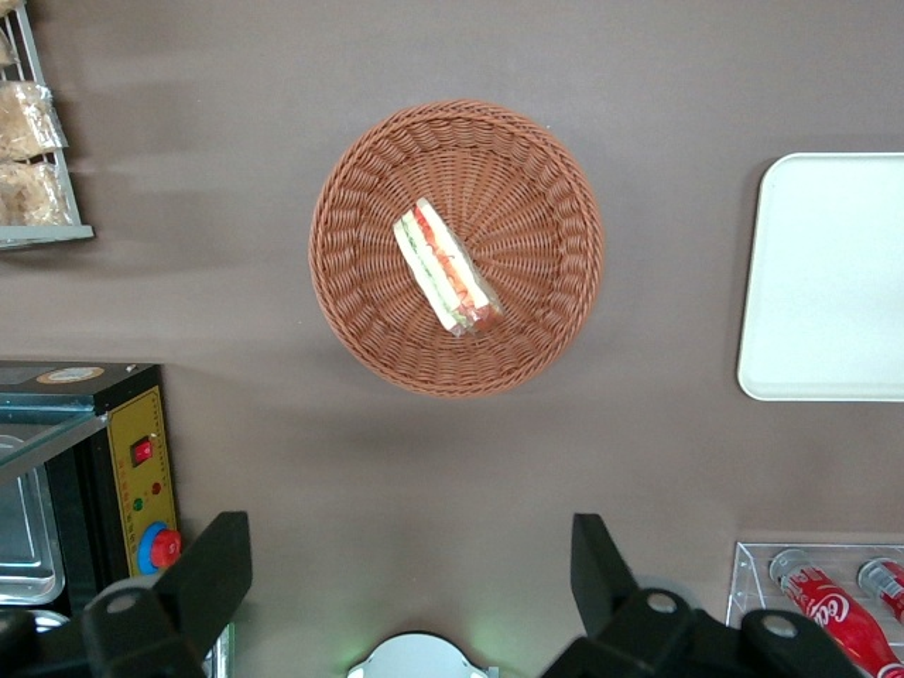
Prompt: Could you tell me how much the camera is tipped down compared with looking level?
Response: 77°.

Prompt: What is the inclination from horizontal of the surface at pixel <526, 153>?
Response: 63°.

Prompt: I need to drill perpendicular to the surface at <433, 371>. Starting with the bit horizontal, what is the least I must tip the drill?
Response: 39°.

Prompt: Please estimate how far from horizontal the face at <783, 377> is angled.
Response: 1°.

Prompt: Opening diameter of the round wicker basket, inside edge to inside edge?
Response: 276mm.

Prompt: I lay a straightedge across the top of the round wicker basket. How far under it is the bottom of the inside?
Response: 45mm.

